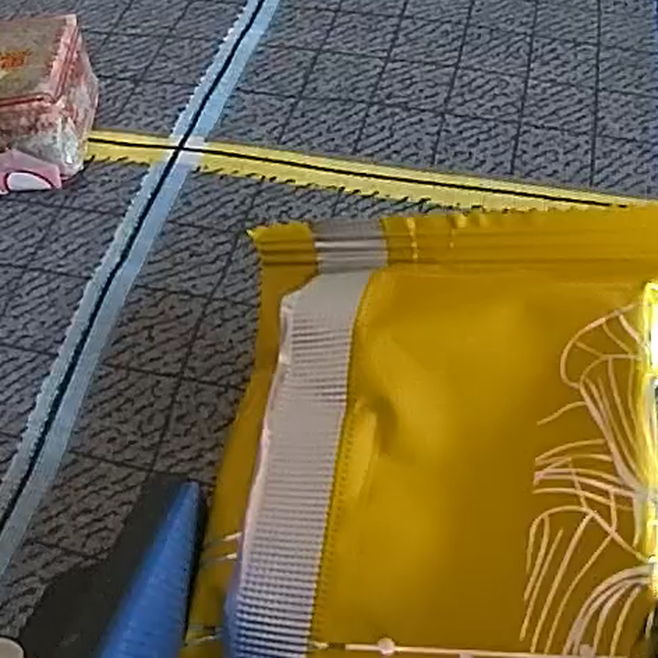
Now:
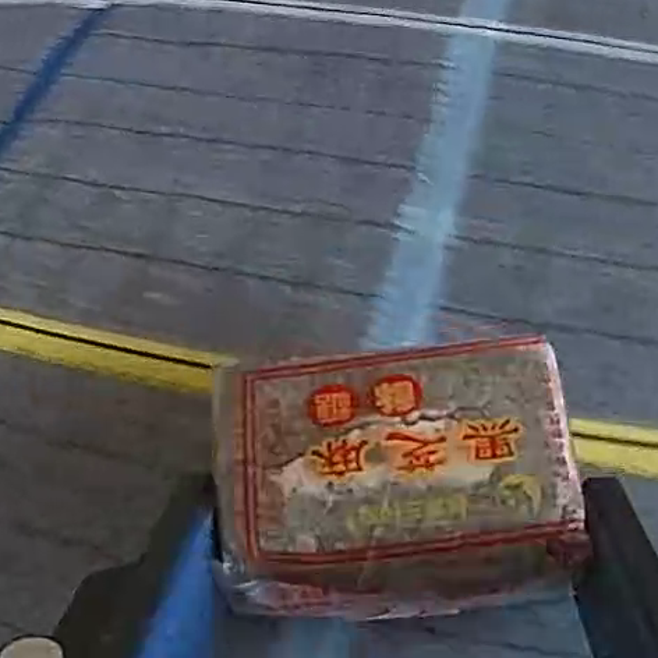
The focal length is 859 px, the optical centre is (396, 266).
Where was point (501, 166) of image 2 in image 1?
out of view
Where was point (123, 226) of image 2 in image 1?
hidden
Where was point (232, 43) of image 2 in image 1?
out of view
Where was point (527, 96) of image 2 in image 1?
out of view
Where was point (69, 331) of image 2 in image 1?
out of view
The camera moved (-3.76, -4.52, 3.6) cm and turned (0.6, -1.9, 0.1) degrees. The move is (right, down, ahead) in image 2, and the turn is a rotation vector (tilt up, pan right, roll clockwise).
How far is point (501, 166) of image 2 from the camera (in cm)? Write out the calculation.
In image 1: out of view, so can't triangulate
Depth ≈ 17.7 cm
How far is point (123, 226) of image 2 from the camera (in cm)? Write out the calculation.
In image 1: hidden, so can't triangulate
Depth ≈ 16.8 cm
